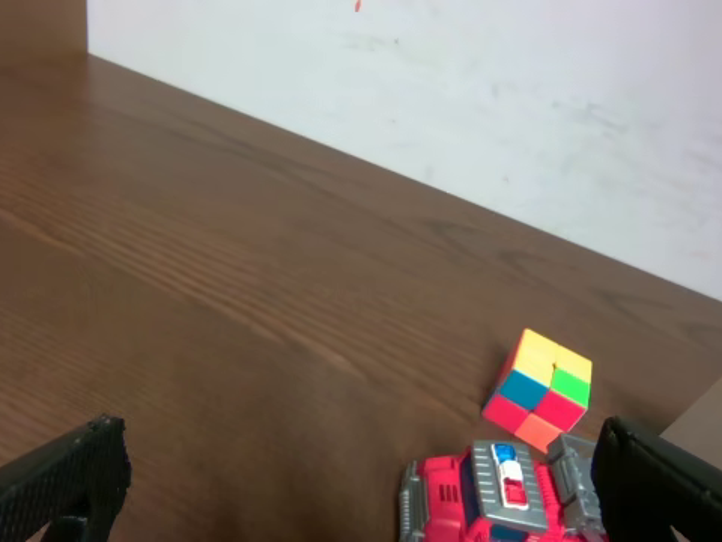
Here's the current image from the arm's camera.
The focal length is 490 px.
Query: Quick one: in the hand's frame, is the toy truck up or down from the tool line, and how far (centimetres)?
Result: Down: 10.3 centimetres
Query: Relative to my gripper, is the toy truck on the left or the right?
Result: Right
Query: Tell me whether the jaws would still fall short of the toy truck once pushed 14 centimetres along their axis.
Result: No
